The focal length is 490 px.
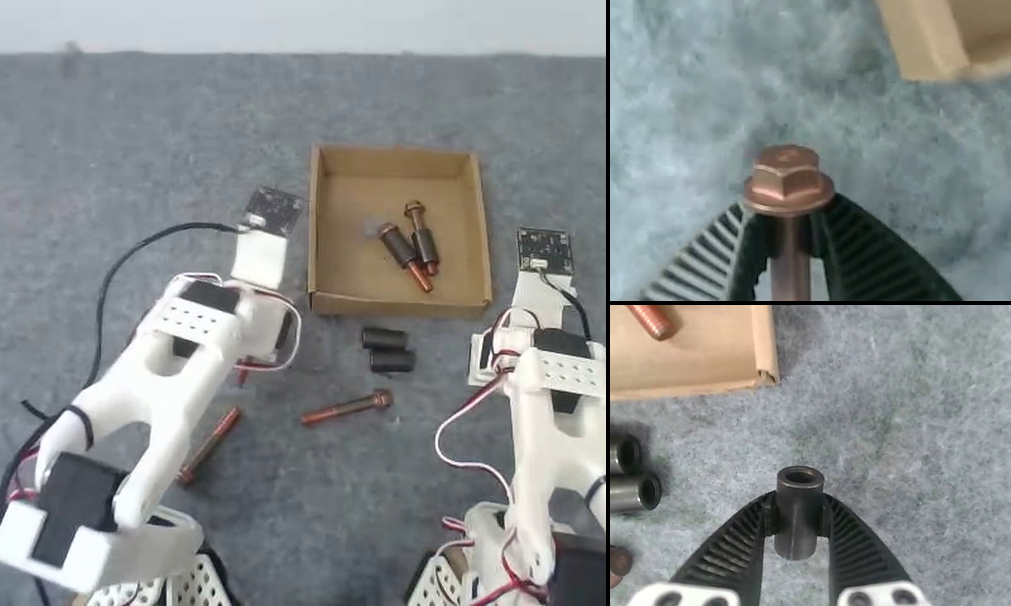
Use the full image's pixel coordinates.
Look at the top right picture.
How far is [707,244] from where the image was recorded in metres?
0.107

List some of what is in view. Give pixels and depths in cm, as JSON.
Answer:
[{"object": "bolt", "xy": [789, 261], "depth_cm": 12.0}]

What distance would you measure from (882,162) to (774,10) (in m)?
0.052

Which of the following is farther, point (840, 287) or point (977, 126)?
point (977, 126)

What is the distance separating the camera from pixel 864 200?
0.144 m

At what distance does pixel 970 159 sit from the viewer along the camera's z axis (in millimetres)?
141

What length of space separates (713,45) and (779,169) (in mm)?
43

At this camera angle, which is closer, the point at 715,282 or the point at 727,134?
the point at 715,282

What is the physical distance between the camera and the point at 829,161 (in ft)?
0.462

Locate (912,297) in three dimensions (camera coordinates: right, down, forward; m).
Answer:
(0.019, 0.027, 0.091)

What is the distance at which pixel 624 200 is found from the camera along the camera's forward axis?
145 millimetres

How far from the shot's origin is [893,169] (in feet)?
0.465

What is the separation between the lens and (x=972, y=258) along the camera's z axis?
0.149 metres

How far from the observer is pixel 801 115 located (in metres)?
0.138

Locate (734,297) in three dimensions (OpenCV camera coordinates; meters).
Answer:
(-0.014, 0.027, 0.093)

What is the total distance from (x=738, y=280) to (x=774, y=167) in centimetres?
2.7

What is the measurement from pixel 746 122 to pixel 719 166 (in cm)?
1.5
